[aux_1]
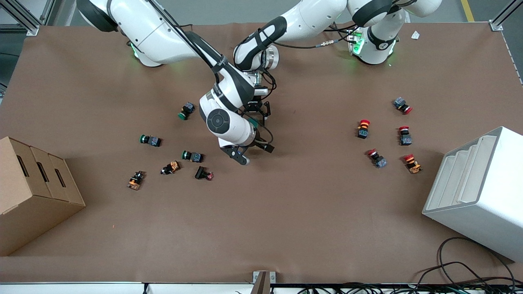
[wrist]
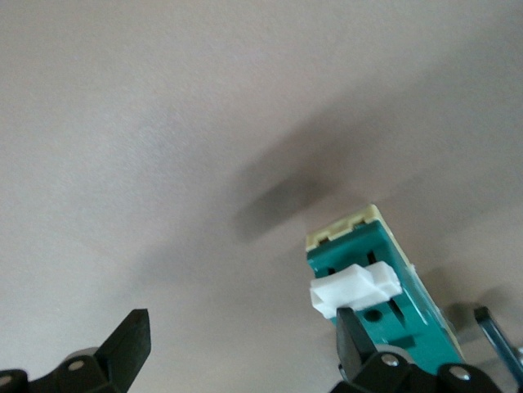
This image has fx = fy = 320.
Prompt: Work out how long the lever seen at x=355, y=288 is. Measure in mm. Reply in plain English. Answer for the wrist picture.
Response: Approximately 41 mm.

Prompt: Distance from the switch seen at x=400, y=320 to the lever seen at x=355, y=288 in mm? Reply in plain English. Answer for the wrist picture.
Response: approx 31 mm

